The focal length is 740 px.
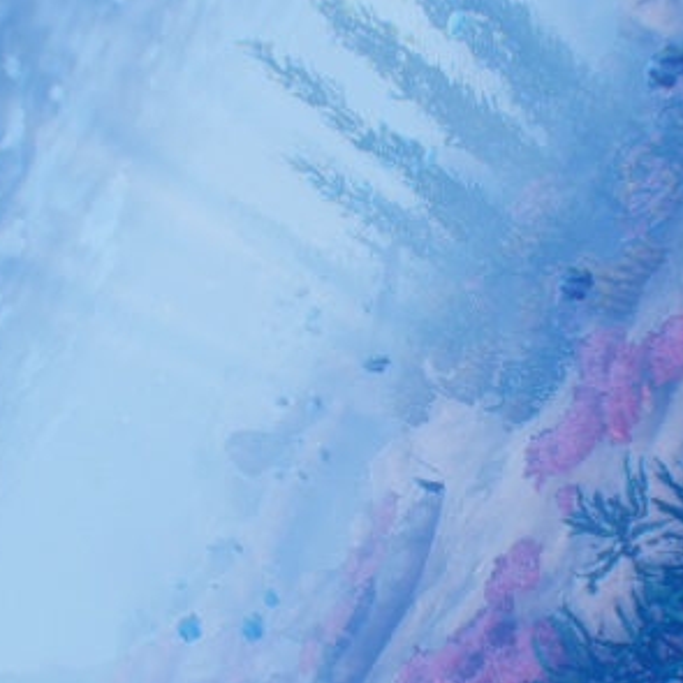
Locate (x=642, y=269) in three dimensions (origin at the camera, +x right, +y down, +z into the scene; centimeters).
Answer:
(537, -123, 1286)

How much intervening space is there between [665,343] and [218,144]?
170 feet

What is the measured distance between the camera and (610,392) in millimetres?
11074

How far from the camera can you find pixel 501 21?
56.3 feet

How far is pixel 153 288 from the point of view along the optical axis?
7210 cm

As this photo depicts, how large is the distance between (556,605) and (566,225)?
8.55m

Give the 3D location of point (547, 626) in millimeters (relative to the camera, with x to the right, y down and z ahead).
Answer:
(2939, 4068, 9778)

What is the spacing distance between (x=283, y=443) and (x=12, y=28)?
16.1 m

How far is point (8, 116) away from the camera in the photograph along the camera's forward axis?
20475mm

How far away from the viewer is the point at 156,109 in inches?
1358

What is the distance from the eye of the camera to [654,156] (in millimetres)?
13615

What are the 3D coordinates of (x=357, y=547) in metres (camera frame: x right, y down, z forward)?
(0.47, 5.47, 18.96)

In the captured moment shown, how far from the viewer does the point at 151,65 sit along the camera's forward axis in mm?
30050

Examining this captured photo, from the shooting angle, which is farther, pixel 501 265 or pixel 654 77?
pixel 501 265

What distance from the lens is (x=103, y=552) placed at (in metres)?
52.7

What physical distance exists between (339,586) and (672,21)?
1491 cm

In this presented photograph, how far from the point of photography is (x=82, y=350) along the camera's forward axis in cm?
5276

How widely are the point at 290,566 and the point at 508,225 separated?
16.4m

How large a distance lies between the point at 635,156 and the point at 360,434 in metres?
17.6

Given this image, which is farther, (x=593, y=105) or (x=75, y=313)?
(x=75, y=313)

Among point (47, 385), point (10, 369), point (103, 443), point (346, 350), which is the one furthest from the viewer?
point (103, 443)

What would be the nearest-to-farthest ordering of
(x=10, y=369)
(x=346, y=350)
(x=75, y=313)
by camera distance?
(x=346, y=350)
(x=10, y=369)
(x=75, y=313)

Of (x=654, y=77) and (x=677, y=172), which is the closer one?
(x=654, y=77)
